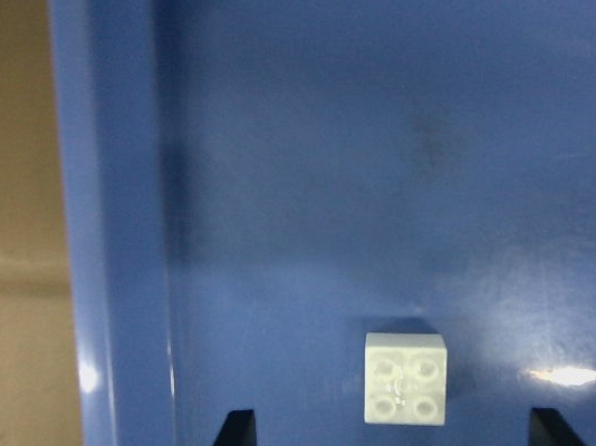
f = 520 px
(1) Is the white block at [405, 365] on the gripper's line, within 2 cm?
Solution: yes
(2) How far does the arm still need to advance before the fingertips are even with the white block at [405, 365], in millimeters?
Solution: I'd say 62 mm.
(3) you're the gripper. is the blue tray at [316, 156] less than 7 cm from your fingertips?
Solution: no
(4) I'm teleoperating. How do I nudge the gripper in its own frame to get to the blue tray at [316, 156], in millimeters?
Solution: Move the gripper 31 mm left, 85 mm up and 83 mm forward.
